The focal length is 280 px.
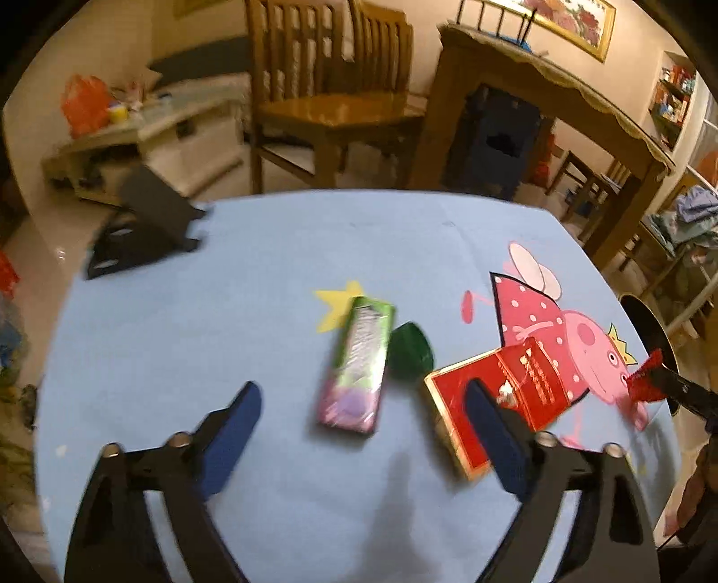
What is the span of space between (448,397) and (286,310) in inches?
4.49

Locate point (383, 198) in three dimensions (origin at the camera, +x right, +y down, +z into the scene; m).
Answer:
(0.023, -0.115, 0.268)

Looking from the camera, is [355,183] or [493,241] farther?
[355,183]

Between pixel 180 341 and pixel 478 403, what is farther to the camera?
pixel 180 341

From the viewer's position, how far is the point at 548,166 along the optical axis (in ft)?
5.026

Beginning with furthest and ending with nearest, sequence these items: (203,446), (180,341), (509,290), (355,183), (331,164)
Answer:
(355,183) > (331,164) > (509,290) > (180,341) > (203,446)

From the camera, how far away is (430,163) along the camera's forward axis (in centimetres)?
71.2

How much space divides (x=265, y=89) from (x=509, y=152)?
1.161 metres

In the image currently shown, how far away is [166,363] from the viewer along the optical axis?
0.462 feet

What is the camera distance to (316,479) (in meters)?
0.119

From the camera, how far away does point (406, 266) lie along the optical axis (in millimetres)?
214

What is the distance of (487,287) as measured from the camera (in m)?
0.211

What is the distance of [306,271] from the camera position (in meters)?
0.199

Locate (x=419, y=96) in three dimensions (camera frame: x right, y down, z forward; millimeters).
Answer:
(295, -1074, 1056)

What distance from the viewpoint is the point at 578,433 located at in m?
0.138

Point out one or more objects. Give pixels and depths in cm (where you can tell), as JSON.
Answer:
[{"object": "red box", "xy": [498, 395]}, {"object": "black stand", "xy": [143, 224]}, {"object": "green-purple tube", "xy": [359, 367], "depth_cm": 14.2}, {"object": "blue cloth", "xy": [251, 323], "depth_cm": 16.8}, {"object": "green cap", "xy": [411, 352], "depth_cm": 14.7}]

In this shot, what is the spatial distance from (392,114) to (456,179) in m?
0.732

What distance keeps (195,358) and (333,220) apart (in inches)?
6.46
